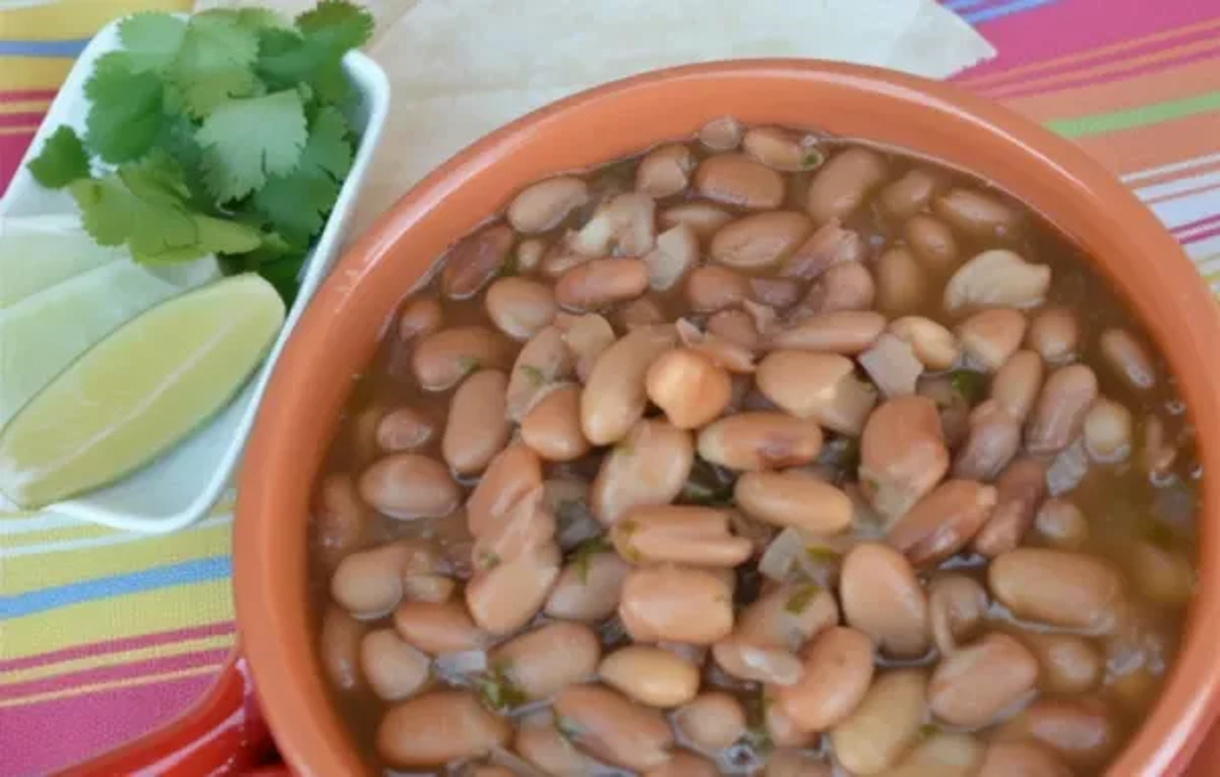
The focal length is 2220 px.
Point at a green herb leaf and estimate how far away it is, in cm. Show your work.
Position in the image: (251, 143)
Endpoints: (204, 182), (299, 102)
Span in the image = sqrt((299 - 204)**2 + (182 - 102)**2) = 124 px
Physical span ~ 1.7 cm
Depth = focal length * physical span / span in the image = 2220 * 1.7 / 124 = 30.4 cm
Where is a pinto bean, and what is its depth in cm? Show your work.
Position in the image: (1056, 588)
Endpoints: (989, 572), (1119, 603)
Span in the image = sqrt((1119 - 989)**2 + (603 - 572)**2) = 134 px
Physical span ~ 1.5 cm
Depth = focal length * physical span / span in the image = 2220 * 1.5 / 134 = 24.9 cm
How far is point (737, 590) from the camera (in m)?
0.253
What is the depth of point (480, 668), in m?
0.256
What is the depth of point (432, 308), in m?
0.280
